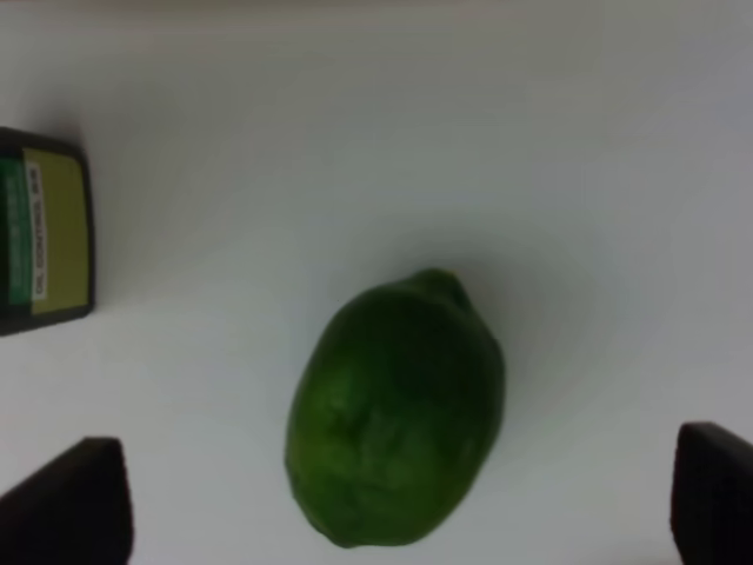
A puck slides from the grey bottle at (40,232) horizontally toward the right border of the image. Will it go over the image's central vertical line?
Yes
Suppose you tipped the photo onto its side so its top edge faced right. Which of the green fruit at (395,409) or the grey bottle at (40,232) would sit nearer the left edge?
The green fruit
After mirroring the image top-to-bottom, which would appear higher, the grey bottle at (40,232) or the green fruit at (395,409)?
The green fruit
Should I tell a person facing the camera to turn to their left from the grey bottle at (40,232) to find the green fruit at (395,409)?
Yes
